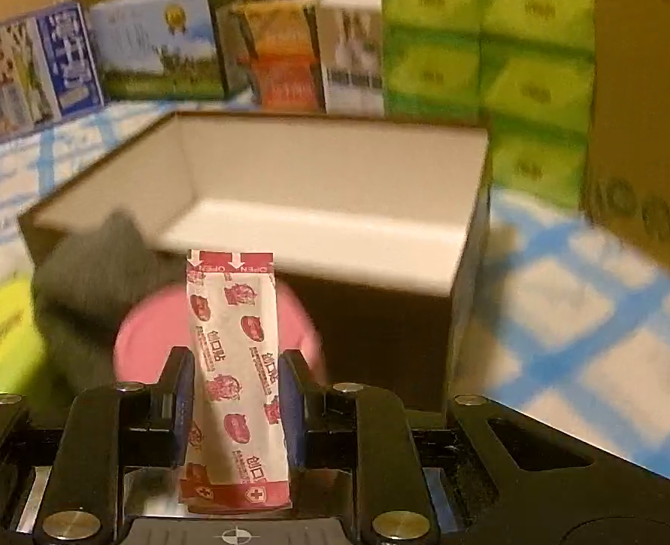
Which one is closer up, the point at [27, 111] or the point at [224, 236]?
Should be the point at [224, 236].
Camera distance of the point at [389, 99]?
I'd say 0.661 m.
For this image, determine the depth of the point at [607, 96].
The depth is 0.465 m.
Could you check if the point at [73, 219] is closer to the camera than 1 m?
yep
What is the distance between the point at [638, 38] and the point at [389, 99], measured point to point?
I get 0.327 m.
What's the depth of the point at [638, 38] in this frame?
Looks like 0.401 m.
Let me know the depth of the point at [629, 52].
The point at [629, 52] sits about 0.417 m away.
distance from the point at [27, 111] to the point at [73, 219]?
I get 0.606 m.
